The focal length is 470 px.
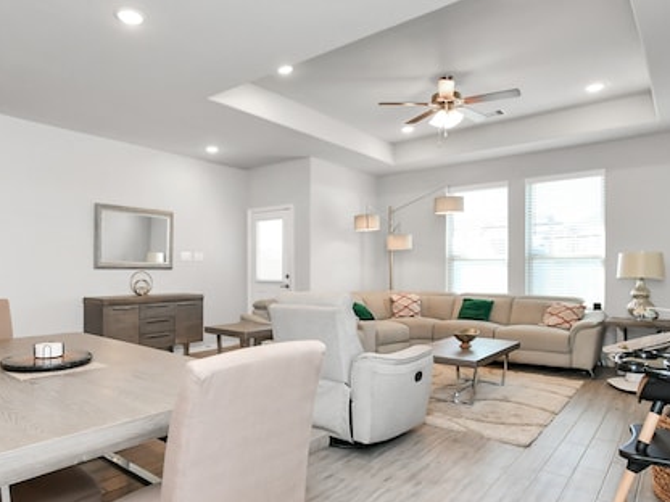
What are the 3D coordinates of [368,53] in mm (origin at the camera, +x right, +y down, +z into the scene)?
(253, -1633, 3974)

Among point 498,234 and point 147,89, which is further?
point 498,234

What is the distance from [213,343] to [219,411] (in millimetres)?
5651

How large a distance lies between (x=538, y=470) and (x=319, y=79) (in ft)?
11.9

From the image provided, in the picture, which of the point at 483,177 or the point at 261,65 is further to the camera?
the point at 483,177

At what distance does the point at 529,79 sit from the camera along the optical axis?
4665 mm

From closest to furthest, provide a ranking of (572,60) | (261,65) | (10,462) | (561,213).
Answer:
(10,462) < (261,65) < (572,60) < (561,213)

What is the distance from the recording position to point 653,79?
13.0 ft

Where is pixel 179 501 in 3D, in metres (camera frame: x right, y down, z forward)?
(-0.34, 0.54, 0.96)

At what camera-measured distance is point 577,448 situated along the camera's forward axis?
311 cm

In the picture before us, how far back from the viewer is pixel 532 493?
246 centimetres

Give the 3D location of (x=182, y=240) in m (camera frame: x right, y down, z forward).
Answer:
(-2.04, -0.14, 6.03)

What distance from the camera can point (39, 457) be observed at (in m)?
1.01

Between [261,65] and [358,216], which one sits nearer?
[261,65]

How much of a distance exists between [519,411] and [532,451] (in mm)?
806

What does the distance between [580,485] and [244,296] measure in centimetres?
502

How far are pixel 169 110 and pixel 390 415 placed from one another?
3.36 m

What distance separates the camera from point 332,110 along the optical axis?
539 cm

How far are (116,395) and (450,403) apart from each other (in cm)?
313

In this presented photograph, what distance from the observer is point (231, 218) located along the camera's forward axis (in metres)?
6.71

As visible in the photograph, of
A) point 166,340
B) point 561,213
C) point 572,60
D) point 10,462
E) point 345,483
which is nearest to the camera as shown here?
point 10,462

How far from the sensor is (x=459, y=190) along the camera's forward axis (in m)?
6.98

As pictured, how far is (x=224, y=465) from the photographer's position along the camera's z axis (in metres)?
1.03
